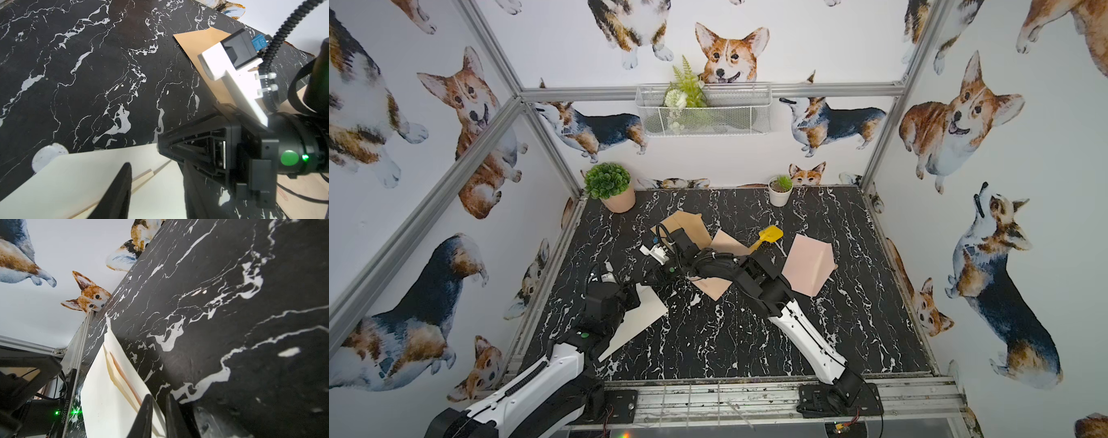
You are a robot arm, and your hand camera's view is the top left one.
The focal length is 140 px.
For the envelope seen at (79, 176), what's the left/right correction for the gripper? 8.2 centimetres to the left.
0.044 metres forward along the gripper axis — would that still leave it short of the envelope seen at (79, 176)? Nope.
